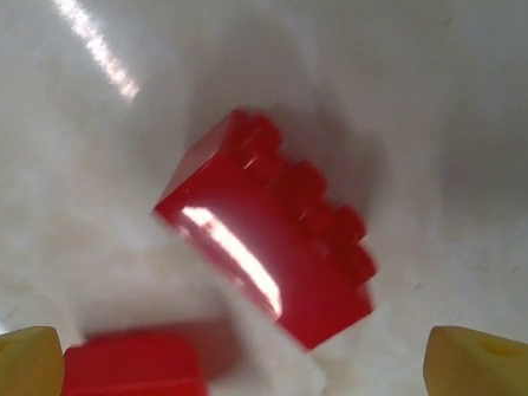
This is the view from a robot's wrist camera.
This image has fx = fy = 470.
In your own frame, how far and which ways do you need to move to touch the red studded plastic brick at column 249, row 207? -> Right: 0.001 m, up: 0.027 m and forward: 0.010 m.
